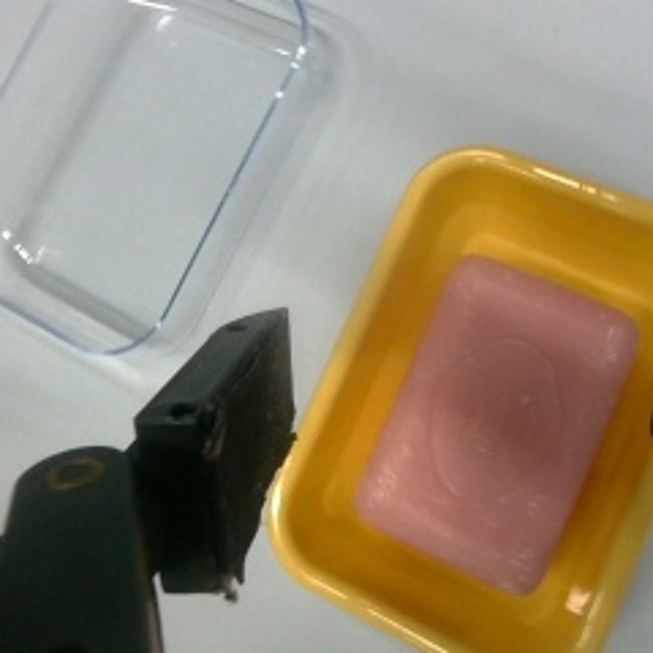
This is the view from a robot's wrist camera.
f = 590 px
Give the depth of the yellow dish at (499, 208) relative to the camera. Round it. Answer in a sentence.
In camera coordinates, the yellow dish at (499, 208) has a depth of 0.17 m.
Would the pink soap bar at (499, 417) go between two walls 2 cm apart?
No
